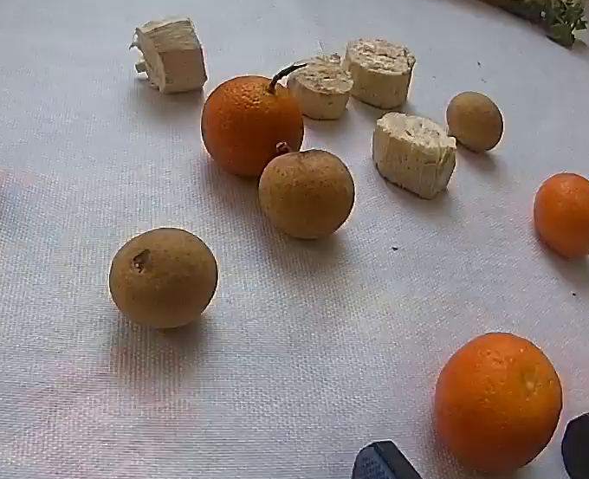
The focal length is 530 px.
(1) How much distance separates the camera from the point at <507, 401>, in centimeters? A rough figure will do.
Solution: It's about 11 centimeters away.
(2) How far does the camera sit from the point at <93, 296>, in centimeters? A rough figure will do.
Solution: Close to 13 centimeters.
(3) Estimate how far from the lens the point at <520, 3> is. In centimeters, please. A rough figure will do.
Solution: It's 38 centimeters away.
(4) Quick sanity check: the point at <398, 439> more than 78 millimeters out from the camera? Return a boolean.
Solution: true
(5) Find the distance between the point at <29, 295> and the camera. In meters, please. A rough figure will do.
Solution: 0.12 meters or so.
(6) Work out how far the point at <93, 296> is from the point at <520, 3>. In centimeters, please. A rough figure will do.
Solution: Estimated: 40 centimeters.
